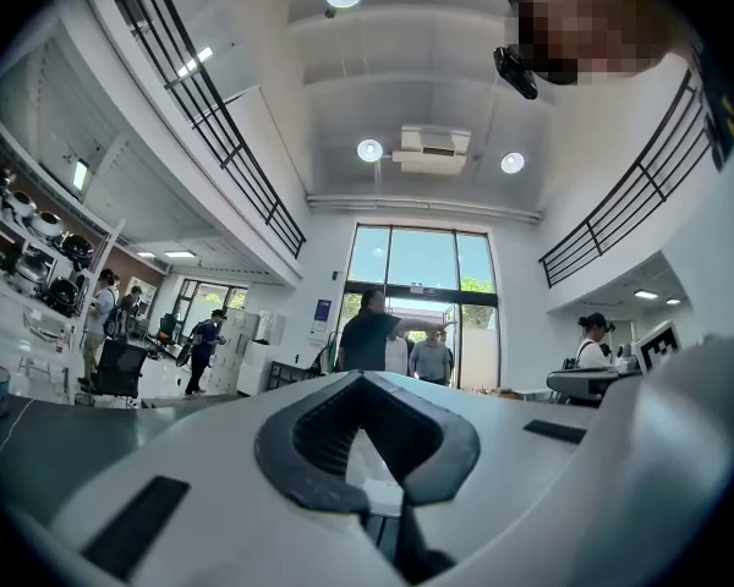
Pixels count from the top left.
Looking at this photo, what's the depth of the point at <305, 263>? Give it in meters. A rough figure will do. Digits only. 4.32
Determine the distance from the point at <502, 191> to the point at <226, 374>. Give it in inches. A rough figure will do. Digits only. 337
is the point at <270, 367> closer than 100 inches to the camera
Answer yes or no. no
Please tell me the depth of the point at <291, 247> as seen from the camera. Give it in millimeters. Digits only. 4052
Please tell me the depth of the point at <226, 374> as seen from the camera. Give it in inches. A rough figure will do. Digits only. 125
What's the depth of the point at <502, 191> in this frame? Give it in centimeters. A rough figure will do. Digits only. 435
